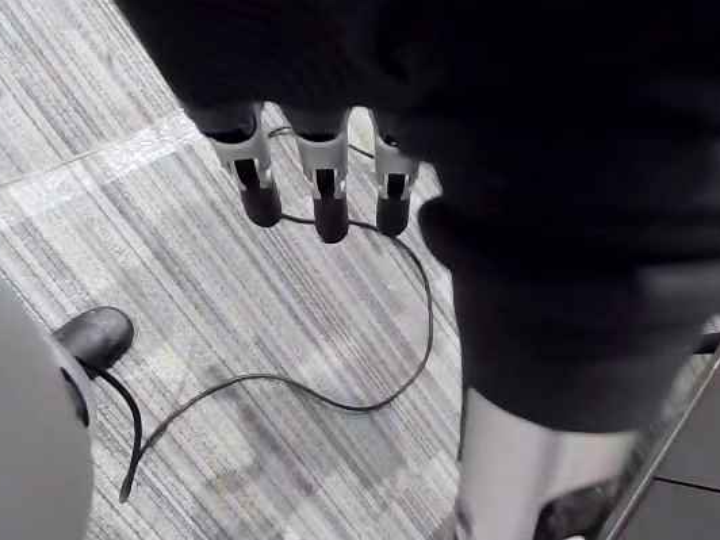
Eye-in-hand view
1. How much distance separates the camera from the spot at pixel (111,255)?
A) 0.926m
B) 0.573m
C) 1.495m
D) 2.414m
B
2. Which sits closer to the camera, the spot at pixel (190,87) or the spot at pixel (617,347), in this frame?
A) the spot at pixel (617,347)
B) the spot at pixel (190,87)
A
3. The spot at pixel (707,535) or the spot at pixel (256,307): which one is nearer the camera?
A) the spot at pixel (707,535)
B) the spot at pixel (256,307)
A
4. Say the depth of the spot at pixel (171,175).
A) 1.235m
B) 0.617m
B
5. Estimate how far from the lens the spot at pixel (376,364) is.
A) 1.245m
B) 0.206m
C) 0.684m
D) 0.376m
C
